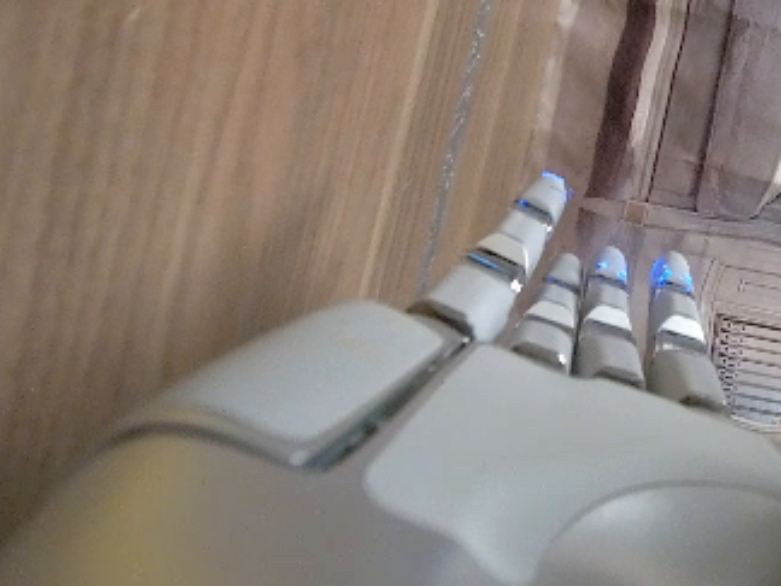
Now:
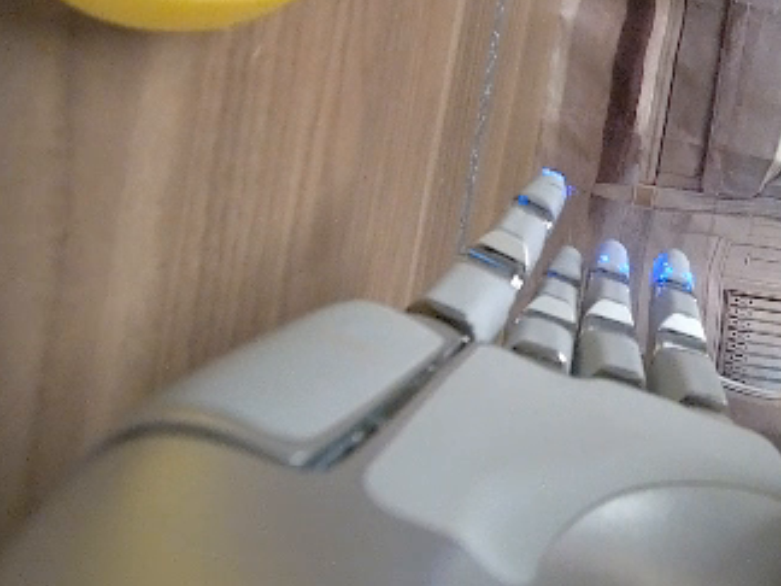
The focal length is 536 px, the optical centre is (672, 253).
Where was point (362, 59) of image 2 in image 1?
[298, 40]
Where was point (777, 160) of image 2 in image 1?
[775, 182]
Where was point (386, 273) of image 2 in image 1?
[330, 285]
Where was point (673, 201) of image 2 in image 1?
[666, 219]
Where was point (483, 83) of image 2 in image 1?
[462, 84]
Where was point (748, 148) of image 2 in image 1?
[746, 168]
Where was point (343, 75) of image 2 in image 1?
[269, 57]
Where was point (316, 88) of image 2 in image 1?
[229, 67]
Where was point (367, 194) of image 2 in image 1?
[303, 195]
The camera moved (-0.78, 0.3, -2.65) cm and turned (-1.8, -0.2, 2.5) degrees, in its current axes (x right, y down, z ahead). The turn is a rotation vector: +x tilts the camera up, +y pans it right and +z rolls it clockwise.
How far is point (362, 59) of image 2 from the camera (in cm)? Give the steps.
In image 1: (298, 40)
Lens distortion: small, but non-square pixels can throw off triangulation
Estimated depth ≈ 19.3 cm
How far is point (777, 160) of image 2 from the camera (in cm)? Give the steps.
In image 1: (775, 182)
Lens distortion: small
With the camera's turn undone = (775, 182) rotated by (1.8, 0.2, -2.5) degrees = (774, 160)
Parallax in x = 774 − 777 = -3 px, too small to triangulate
Estimated depth ≈ 60.4 cm
